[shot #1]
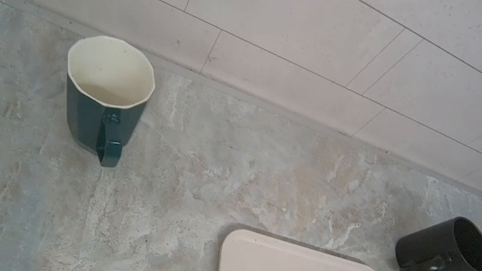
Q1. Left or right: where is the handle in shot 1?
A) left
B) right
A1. A

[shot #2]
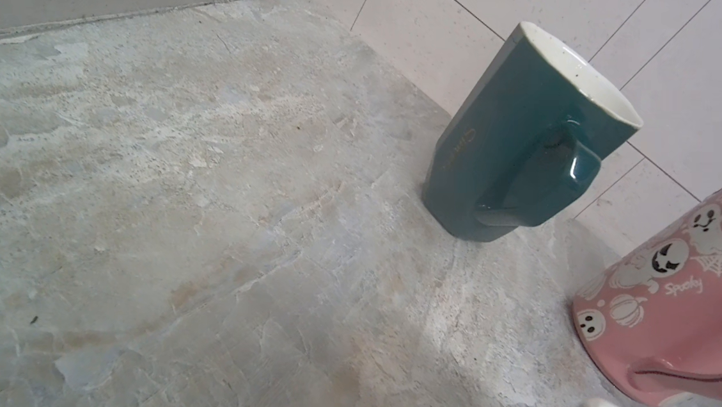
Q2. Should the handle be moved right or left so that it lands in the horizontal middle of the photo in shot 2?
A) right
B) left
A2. B

